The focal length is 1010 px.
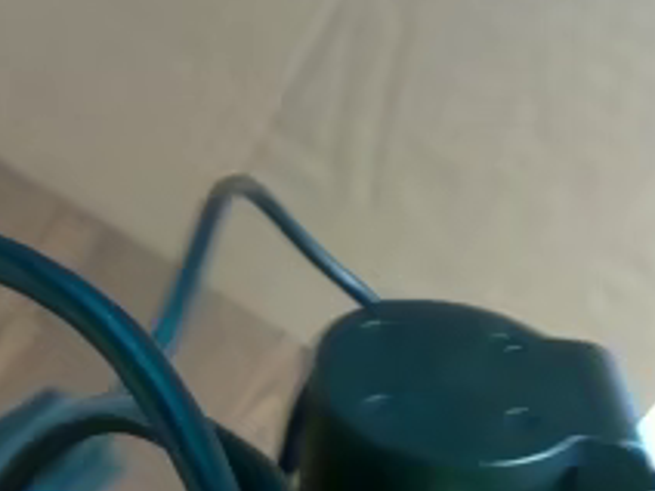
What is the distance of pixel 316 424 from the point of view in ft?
0.612

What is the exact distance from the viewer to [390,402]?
0.187 meters

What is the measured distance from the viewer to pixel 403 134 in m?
0.808

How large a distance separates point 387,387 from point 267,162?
65.4 cm

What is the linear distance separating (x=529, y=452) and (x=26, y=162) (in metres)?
0.759

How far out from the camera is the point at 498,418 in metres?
0.186

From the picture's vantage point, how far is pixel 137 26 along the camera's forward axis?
0.807 meters

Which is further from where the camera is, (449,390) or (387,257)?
(387,257)

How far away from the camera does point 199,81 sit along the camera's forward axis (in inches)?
32.17

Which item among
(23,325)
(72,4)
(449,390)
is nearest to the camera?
(449,390)

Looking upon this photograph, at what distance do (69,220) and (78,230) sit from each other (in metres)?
0.012

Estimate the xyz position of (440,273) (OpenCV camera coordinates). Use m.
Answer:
(0.093, 0.025, 0.850)

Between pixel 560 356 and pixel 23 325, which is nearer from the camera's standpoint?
pixel 560 356

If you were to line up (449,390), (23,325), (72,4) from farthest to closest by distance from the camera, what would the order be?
(72,4), (23,325), (449,390)

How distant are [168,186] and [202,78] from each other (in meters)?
0.099

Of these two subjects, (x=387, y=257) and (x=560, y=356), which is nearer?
(x=560, y=356)

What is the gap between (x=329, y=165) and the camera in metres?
0.828

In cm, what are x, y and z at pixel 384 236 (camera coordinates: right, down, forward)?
(4.6, -0.6, 84.5)

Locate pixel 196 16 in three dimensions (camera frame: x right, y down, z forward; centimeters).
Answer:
(-10.4, -17.7, 79.7)

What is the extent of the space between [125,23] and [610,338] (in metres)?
0.474

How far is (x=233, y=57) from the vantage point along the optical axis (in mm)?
805

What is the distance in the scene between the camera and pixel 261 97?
814 mm

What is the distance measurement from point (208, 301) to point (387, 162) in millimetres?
195
